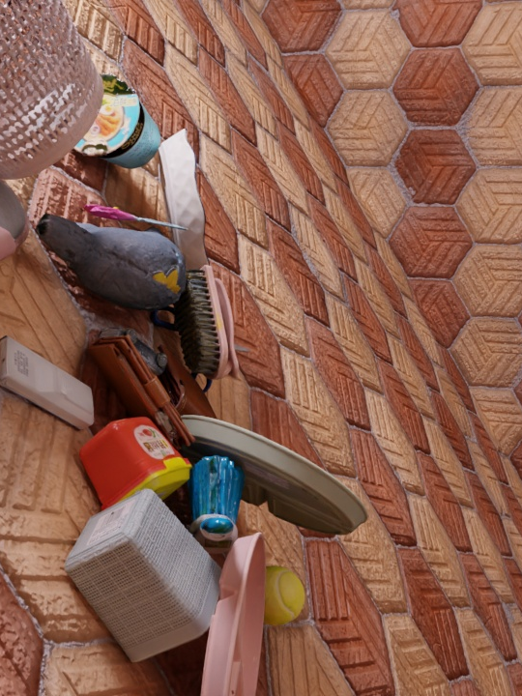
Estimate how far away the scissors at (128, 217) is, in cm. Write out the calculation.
Opposite edges: (83, 208), (186, 227)
Actual size across the view: about 12.9 cm
Apparent size = sqrt((186 - 83)^2 + (227 - 208)^2) = 105 px
Focal length: about 890 px
Depth = focal length * actual size / apparent size = 890 * 12.9 / 105 = 109.3 cm
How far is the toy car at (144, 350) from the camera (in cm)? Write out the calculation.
Opposite edges: (100, 330), (165, 371)
Actual size across the view: about 8.6 cm
Apparent size = sqrt((165 - 100)^2 + (371 - 330)^2) = 77 px
Depth = focal length * actual size / apparent size = 890 * 8.6 / 77 = 99.4 cm
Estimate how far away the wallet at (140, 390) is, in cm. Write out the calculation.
Opposite edges: (103, 337), (179, 445)
Actual size across the view: about 13.9 cm
Apparent size = sqrt((179 - 103)^2 + (445 - 337)^2) = 132 px
Depth = focal length * actual size / apparent size = 890 * 13.9 / 132 = 93.7 cm
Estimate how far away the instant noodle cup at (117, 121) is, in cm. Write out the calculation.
Opposite edges: (116, 76), (86, 156)
Actual size across the view: about 11.5 cm
Apparent size = sqrt((116 - 86)^2 + (156 - 76)^2) = 85 px
Depth = focal length * actual size / apparent size = 890 * 11.5 / 85 = 120.4 cm
